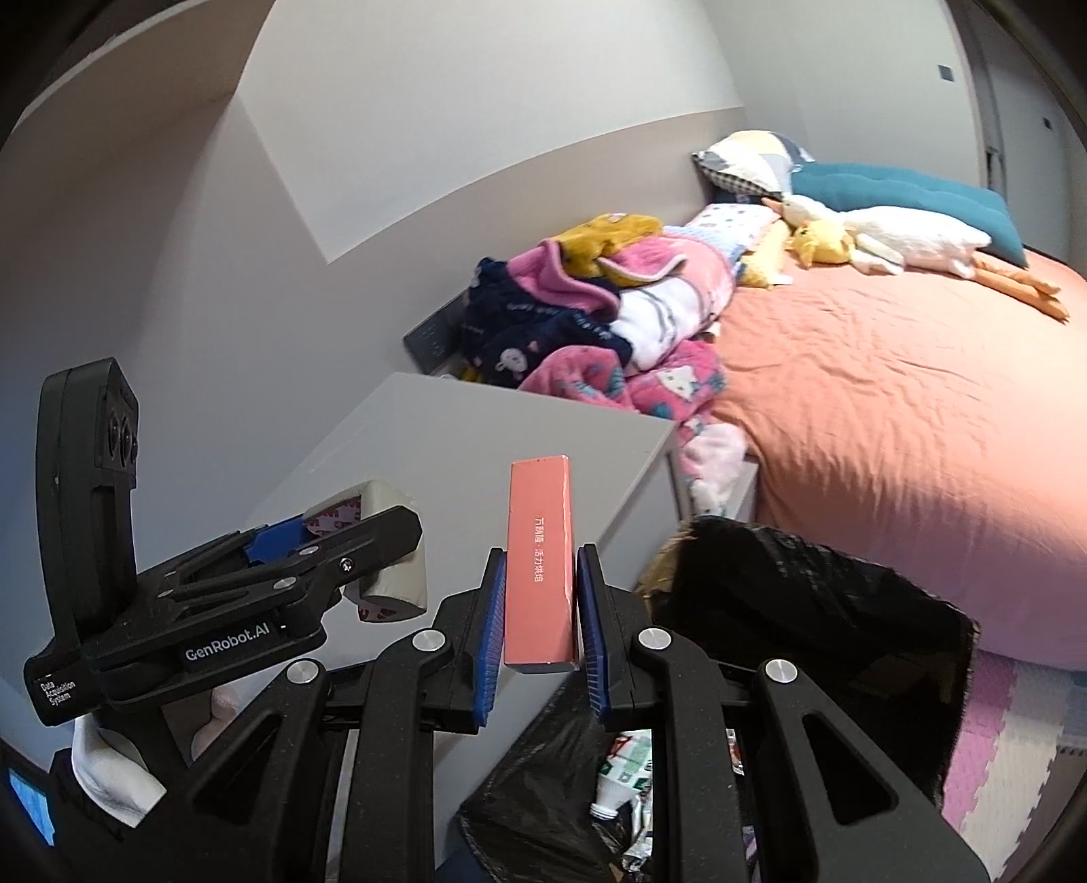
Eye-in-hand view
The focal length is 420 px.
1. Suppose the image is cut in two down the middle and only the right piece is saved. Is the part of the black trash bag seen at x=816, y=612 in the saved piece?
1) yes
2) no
1
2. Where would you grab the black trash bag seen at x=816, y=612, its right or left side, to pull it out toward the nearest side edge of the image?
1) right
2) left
1
